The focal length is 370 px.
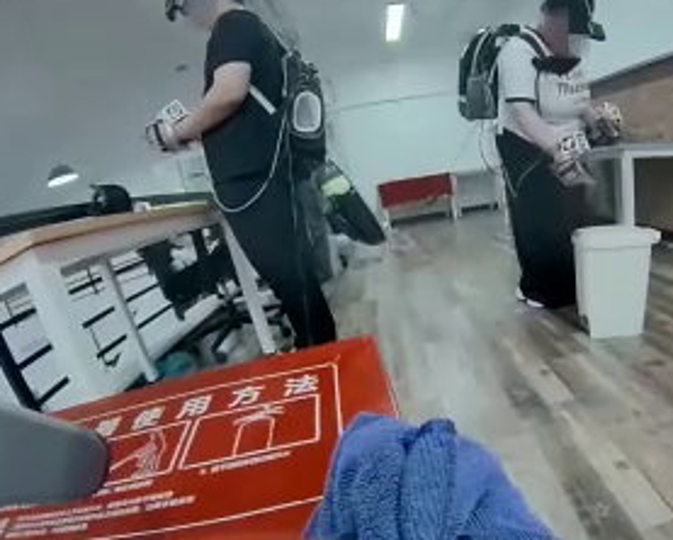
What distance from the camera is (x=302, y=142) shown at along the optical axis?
1.35 meters

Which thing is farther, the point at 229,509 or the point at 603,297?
the point at 603,297

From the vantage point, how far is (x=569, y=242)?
137.1 centimetres

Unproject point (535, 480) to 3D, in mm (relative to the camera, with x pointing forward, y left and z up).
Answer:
(632, -428, -449)

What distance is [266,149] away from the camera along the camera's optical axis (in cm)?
130.6

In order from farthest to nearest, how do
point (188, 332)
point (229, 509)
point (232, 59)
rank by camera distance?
point (188, 332) > point (232, 59) > point (229, 509)

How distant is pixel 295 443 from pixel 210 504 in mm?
52

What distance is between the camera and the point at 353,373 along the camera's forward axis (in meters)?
0.23

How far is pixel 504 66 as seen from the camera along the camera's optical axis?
1303mm

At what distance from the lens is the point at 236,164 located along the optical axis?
1313 mm

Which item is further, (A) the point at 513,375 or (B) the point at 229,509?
(A) the point at 513,375

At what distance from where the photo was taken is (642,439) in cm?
62.4

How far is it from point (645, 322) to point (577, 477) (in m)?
0.96

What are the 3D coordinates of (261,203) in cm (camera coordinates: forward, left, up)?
(132.0, 26.0, 23.2)

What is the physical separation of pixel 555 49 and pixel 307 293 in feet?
4.38

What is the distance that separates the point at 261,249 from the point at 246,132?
0.40 metres

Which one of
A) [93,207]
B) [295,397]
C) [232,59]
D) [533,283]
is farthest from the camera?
[93,207]

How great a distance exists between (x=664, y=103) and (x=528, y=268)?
6.623 feet

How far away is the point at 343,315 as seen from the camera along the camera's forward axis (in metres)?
2.14

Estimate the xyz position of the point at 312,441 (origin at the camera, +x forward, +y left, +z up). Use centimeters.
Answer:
(17.7, 1.5, -8.7)

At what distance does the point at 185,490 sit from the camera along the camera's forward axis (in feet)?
0.54

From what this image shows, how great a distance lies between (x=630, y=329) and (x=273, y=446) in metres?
1.46

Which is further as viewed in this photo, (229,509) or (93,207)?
(93,207)
